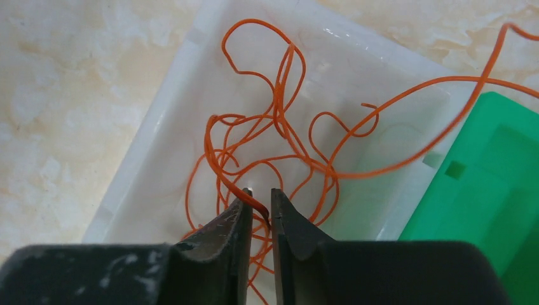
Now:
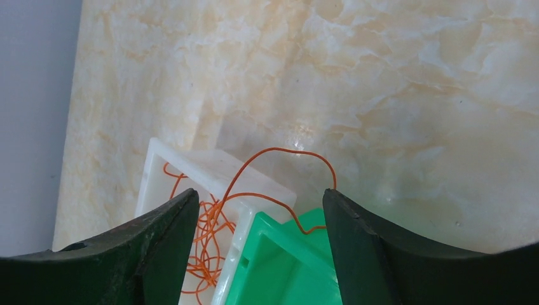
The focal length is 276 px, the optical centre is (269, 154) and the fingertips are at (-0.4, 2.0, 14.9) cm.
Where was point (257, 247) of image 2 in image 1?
[487, 143]
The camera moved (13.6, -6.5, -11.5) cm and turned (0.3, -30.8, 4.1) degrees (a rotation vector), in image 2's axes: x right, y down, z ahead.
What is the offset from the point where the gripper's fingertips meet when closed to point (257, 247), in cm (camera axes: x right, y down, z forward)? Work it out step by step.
In image 1: (487, 143)
Lens distortion: small
With the camera's turn undone = (487, 143) rotated by (-0.3, 30.8, -4.1) degrees = (987, 88)
Parallax in x = 987 - 257 = 730 px
Pixels from centre = 987 - 269 = 718 px
Depth = (focal length * move right - pixels from centre * move ahead) / parallax = (276 * 13.6 - 718 * (-11.5)) / 730 = (3753.6 - (-8257)) / 730 = 12010.6 / 730 = 16.5 cm
Right of the camera = (x - centre x) * depth / focal length = (257 - 269) * 16.5 / 276 = -0.7 cm
Down from the camera = (y - centre y) * depth / focal length = (247 - 154) * 16.5 / 276 = 5.6 cm
From the fingertips = (right, down, depth) - fingertips = (-0.7, 5.6, 16.5) - (-0.4, 2.0, 14.9) = (-0.3, 3.6, 1.6) cm
Would closing now pinch that exact spot? no
